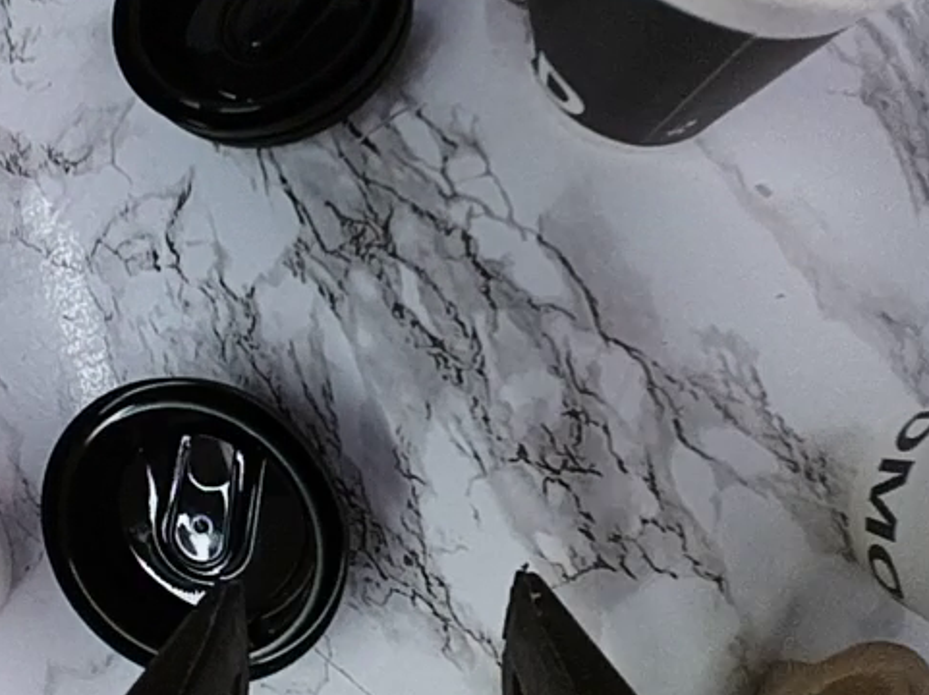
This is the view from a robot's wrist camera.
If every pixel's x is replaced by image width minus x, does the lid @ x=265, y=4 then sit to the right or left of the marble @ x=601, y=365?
Right.
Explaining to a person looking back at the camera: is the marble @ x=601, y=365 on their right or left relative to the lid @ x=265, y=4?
Left.
